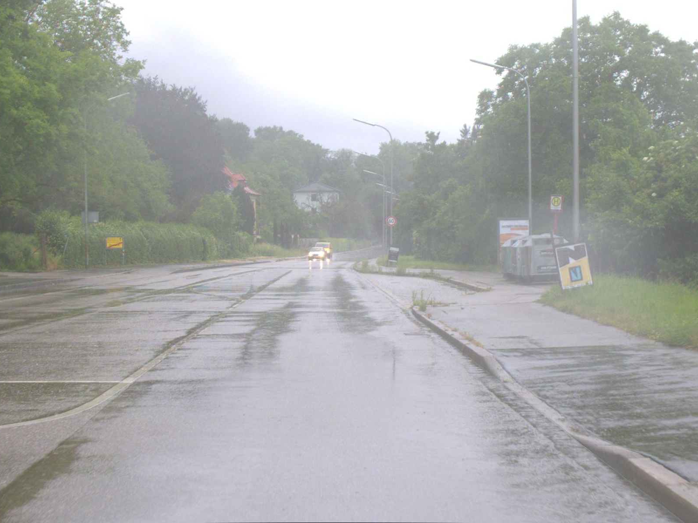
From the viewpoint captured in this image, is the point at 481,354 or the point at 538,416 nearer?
the point at 538,416

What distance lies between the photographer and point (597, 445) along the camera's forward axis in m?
10.8

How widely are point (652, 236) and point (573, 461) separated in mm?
35541

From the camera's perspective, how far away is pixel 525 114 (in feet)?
231

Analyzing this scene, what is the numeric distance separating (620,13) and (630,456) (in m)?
67.4

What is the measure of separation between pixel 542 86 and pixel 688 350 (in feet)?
191

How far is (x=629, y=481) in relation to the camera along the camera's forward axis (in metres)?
9.34

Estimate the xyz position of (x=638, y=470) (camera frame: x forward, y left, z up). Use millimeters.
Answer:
(9356, -1806, -1295)

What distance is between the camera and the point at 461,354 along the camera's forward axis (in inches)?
742

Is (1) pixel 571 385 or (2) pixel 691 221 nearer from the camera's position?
(1) pixel 571 385

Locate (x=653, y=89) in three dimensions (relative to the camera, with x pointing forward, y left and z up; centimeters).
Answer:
(7495, -1523, 854)

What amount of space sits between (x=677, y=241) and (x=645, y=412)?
33973mm

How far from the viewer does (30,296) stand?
36.2 ft

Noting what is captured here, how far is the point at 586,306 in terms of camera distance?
25763mm

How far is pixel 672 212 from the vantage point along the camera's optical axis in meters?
44.9

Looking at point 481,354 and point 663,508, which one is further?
point 481,354

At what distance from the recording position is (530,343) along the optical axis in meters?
18.9

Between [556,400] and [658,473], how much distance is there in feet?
15.4

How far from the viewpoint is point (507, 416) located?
12.6 metres

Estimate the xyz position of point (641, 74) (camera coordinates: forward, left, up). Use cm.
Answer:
(7090, -1383, 878)

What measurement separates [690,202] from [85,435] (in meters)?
35.6

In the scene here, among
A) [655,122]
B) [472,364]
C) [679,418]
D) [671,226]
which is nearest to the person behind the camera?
[679,418]

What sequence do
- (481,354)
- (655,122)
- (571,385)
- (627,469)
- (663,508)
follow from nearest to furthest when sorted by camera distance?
(663,508) → (627,469) → (571,385) → (481,354) → (655,122)
